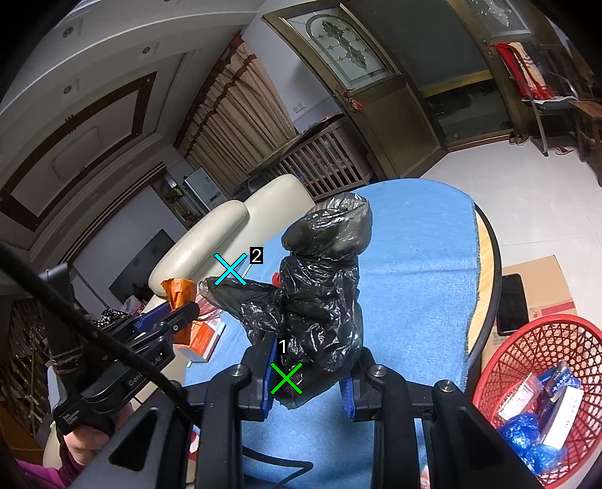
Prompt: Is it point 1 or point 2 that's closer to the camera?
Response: point 1

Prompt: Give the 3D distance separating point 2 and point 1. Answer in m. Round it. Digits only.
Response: 0.9

